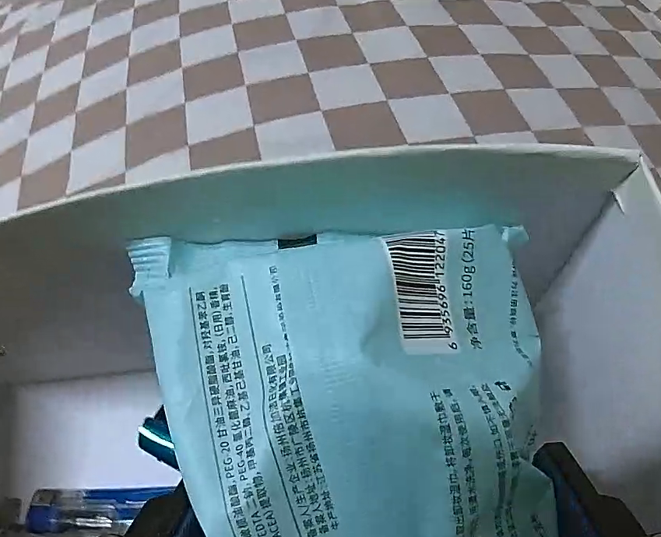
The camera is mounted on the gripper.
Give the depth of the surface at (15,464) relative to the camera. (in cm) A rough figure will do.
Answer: Maybe 18 centimetres.
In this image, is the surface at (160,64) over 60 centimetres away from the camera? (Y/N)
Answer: N
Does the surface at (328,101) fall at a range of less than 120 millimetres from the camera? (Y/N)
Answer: N
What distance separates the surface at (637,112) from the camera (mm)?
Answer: I'd say 280 millimetres.
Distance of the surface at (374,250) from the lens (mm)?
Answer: I'd estimate 96 millimetres.
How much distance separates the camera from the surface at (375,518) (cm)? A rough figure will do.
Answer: Close to 8 centimetres.
